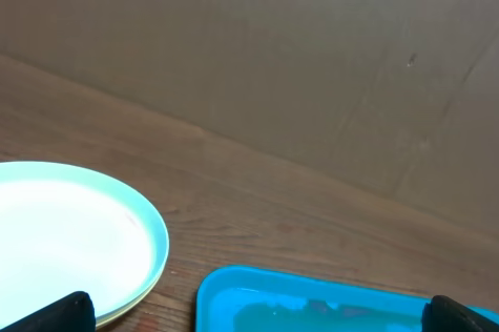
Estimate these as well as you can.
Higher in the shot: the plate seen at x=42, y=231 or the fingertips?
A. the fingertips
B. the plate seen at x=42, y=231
B

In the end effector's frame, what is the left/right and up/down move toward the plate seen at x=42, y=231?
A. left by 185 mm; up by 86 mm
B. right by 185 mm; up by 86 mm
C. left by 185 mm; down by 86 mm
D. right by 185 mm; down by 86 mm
C

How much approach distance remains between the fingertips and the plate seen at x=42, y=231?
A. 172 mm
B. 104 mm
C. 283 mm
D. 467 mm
A

